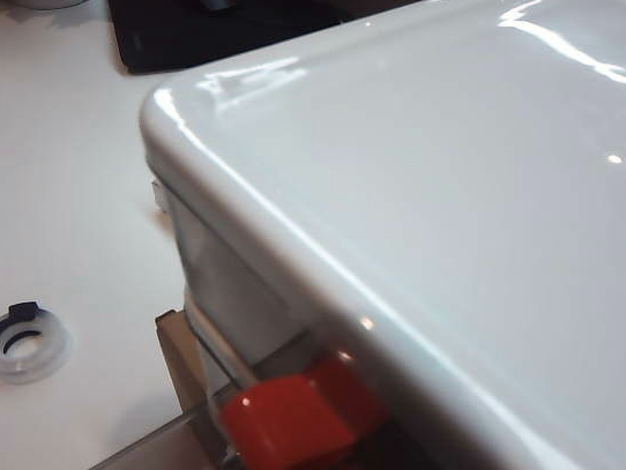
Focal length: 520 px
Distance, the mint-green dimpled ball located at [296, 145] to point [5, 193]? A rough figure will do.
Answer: mint-green dimpled ball not visible
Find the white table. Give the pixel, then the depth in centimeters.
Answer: [62, 179], 48 cm
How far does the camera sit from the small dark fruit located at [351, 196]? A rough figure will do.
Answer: not in this picture
